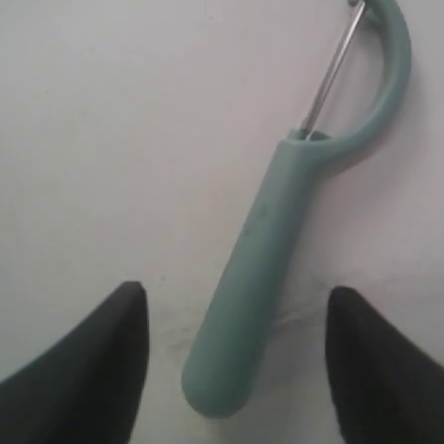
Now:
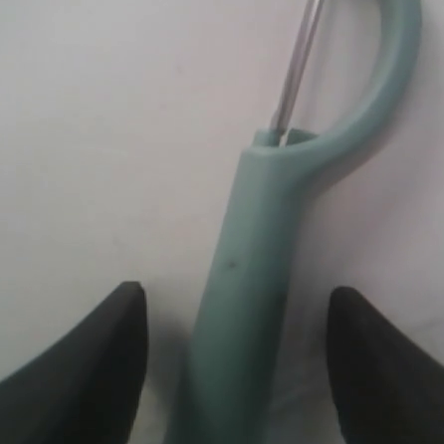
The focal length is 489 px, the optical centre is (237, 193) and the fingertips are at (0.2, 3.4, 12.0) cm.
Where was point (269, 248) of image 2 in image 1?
[290, 206]
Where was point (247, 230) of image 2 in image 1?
[277, 192]
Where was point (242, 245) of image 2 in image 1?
[272, 202]
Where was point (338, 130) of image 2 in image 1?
[348, 134]
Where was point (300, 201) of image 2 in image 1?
[314, 180]
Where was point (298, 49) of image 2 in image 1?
[326, 77]
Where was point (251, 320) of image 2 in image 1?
[272, 252]
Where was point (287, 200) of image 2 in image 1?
[306, 176]
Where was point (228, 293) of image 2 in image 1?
[258, 233]
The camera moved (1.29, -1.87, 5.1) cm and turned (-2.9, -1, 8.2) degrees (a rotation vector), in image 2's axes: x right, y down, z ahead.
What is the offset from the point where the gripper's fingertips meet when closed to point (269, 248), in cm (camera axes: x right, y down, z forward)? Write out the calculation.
Same point in image 1: (290, 206)
Lens distortion: small
With the camera's turn undone = (290, 206) rotated by (2.9, 1, -8.2) degrees = (298, 173)
Parallax in y = 173 − 248 = -75 px
Pixels from centre = 173 − 193 = -20 px
Depth = (focal length × move down − pixels from centre × move ahead) ÷ parallax = (489 × (-1.87) − (-20) × 5.1) ÷ (-75) = (-914.43 − (-102)) ÷ (-75) = -812.43 ÷ (-75) = 10.8 cm
Right of the camera = (x − centre x) × depth ÷ focal length = (269 − 237) × 10.8 ÷ 489 = 0.7 cm
Down from the camera = (y − centre y) × depth ÷ focal length = (248 − 193) × 10.8 ÷ 489 = 1.2 cm
Offset = (right, down, depth) − fingertips = (0.7, 1.2, 10.8) − (0.2, 3.4, 12.0) = (0.5, -2.2, -1.2) cm
Is that point where the fingertips would close? no
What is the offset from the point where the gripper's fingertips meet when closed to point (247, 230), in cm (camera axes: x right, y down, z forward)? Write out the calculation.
Same point in image 1: (277, 192)
Lens distortion: small
With the camera's turn undone = (277, 192) rotated by (2.9, 1, -8.2) degrees = (283, 161)
Parallax in y = 161 − 230 = -69 px
Pixels from centre = 161 − 193 = -32 px
Depth = (focal length × move down − pixels from centre × move ahead) ÷ parallax = (489 × (-1.87) − (-32) × 5.1) ÷ (-69) = (-914.43 − (-163.2)) ÷ (-69) = -751.23 ÷ (-69) = 10.9 cm
Right of the camera = (x − centre x) × depth ÷ focal length = (247 − 237) × 10.9 ÷ 489 = 0.2 cm
Down from the camera = (y − centre y) × depth ÷ focal length = (230 − 193) × 10.9 ÷ 489 = 0.8 cm
Offset = (right, down, depth) − fingertips = (0.2, 0.8, 10.9) − (0.2, 3.4, 12.0) = (0.0, -2.6, -1.1) cm
Is that point where the fingertips would close? no
